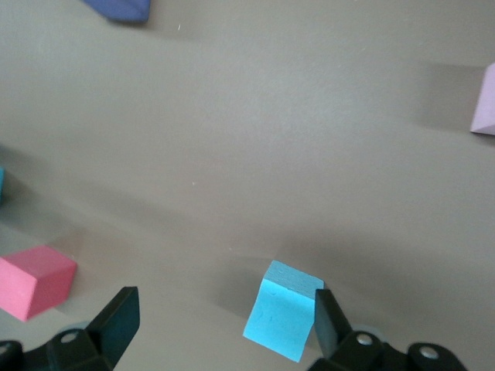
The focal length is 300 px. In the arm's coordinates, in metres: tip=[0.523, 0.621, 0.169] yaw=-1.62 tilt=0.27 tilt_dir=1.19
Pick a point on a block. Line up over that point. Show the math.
Block: pixel (36, 274)
Spot straight below the gripper: (278, 235)
Error right in the picture: about -0.284 m
Error up in the picture: about -0.048 m
Picture right, in the arm's axes = (cos(yaw), sin(yaw)) = (cos(-1.62), sin(-1.62)) = (-0.049, -0.999)
Picture up, in the arm's axes = (-sin(yaw), cos(yaw)) = (0.999, -0.049)
Move = error right * picture right + error up * picture up = -0.284 * (-0.049, -0.999) + (-0.048) * (0.999, -0.049) = (-0.034, 0.286) m
New position = tip + move = (0.523, 0.621) + (-0.034, 0.286) = (0.489, 0.907) m
Length of the move = sqrt((-0.034)^2 + 0.286^2) = 0.288 m
Lined up to begin with (within 0.02 m)? 0.288 >= 0.02, so no
